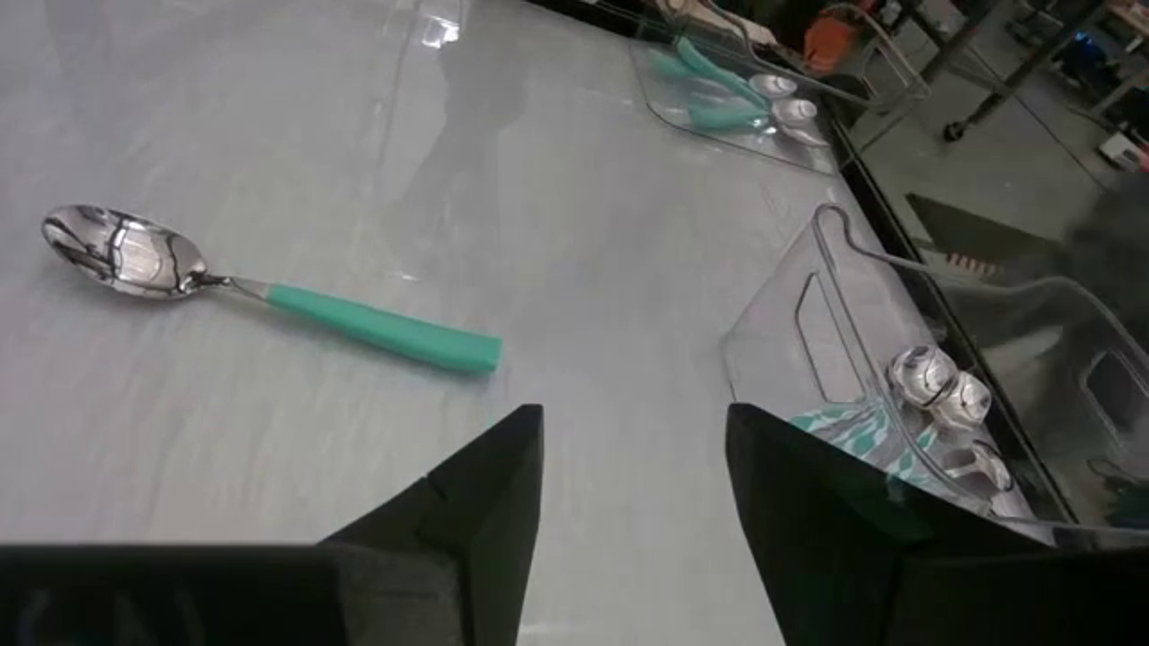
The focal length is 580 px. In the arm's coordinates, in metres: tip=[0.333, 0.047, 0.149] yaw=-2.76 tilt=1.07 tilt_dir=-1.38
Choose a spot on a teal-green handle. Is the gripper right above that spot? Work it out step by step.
Teal-green handle: pixel (449, 349)
Going straight down, the gripper lands at: (465, 614)
Gap right in the picture: about -0.025 m
Gap up in the picture: about 0.112 m
Picture right, in the arm's axes = (cos(yaw), sin(yaw)) = (cos(-2.76), sin(-2.76)) = (-0.928, -0.372)
Picture up, in the arm's axes = (-sin(yaw), cos(yaw)) = (0.372, -0.928)
Move = gap right * picture right + gap up * picture up = -0.025 * (-0.928, -0.372) + 0.112 * (0.372, -0.928) = (0.065, -0.095) m
Target = tip + move = (0.333, 0.047) + (0.065, -0.095) = (0.398, -0.048) m
Length of the move = sqrt(0.065^2 + (-0.095)^2) = 0.115 m
Lined up (within 0.02 m)? 0.115 >= 0.02, so no
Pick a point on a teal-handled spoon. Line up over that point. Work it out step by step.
Teal-handled spoon: pixel (130, 253)
Going straight down, the gripper lands at: (465, 614)
Gap right in the picture: about -0.164 m
Gap up in the picture: about 0.121 m
Picture right, in the arm's axes = (cos(yaw), sin(yaw)) = (cos(-2.76), sin(-2.76)) = (-0.928, -0.372)
Picture up, in the arm's axes = (-sin(yaw), cos(yaw)) = (0.372, -0.928)
Move = gap right * picture right + gap up * picture up = -0.164 * (-0.928, -0.372) + 0.121 * (0.372, -0.928) = (0.197, -0.051) m
Target = tip + move = (0.333, 0.047) + (0.197, -0.051) = (0.530, -0.004) m
Length of the move = sqrt(0.197^2 + (-0.051)^2) = 0.203 m
Lined up to begin with (within 0.02 m)? 0.203 >= 0.02, so no
